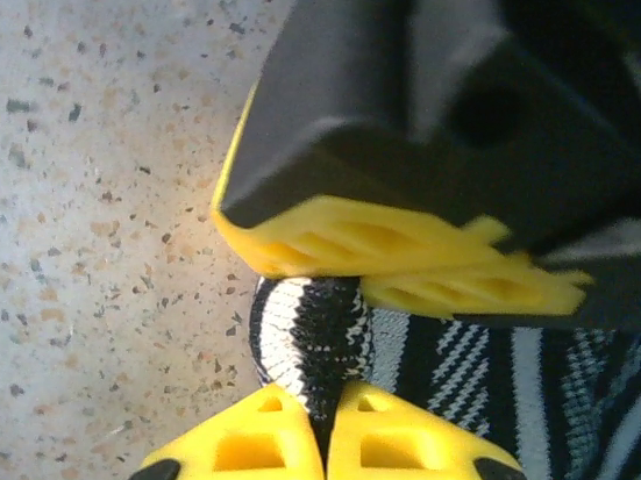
Can you estimate how far pixel (365, 273) is from pixel (199, 36) (millimeters)? A rough figure will do.
Roughly 78 mm.
dist pixel (265, 367) to pixel (293, 267) (millimeters)? A rough figure will do.
Roughly 20 mm.
I'm checking: pixel (265, 367) further than 130 mm from the camera? Yes or no?
No.
Estimate the camera's range to pixel (277, 73). Give it in millimeters. A rough figure will do.
Roughly 61 mm.
ok so pixel (330, 329) and pixel (199, 36), which one is further away from the camera in this shot
Pixel (199, 36).
